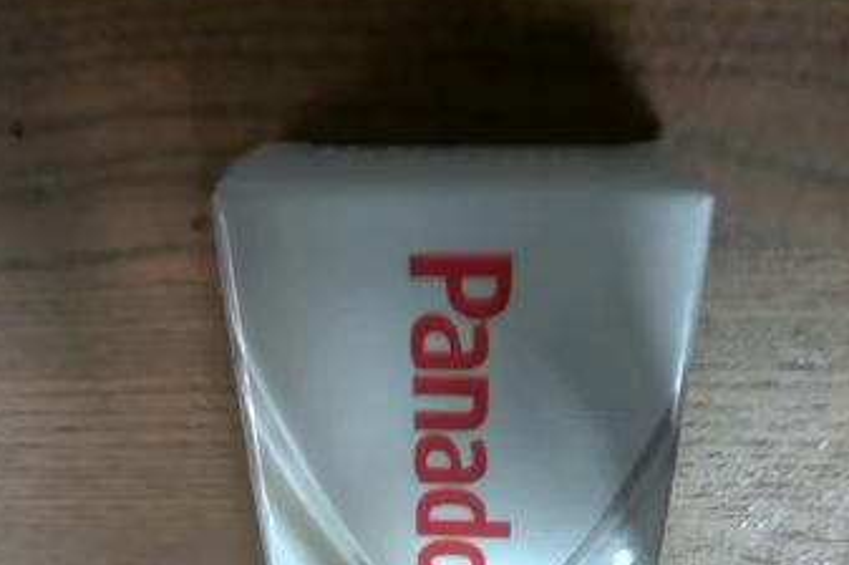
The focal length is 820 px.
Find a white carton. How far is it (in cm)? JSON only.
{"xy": [464, 286], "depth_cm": 8.8}
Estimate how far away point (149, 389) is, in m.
0.125
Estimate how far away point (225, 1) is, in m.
0.099
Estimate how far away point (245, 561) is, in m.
0.140
